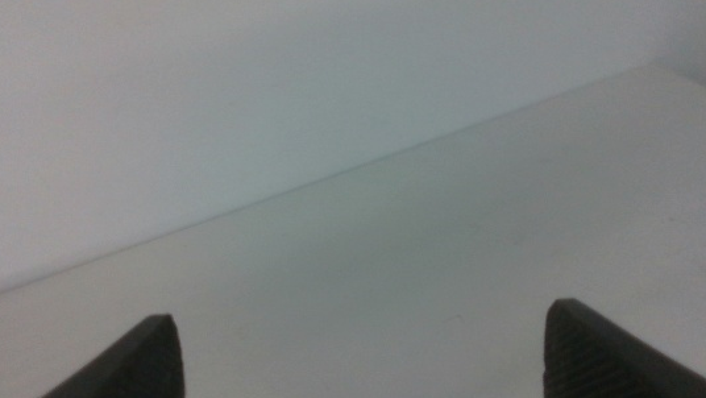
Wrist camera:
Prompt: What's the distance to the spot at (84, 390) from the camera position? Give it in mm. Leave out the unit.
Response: 86

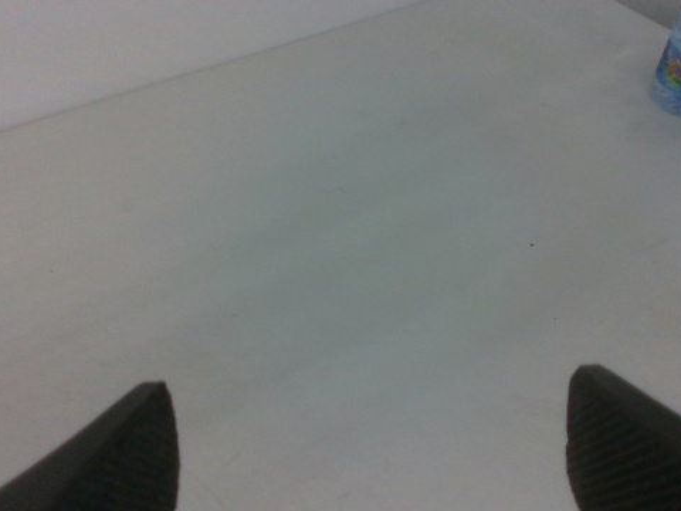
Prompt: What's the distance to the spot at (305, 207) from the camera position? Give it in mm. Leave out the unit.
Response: 516

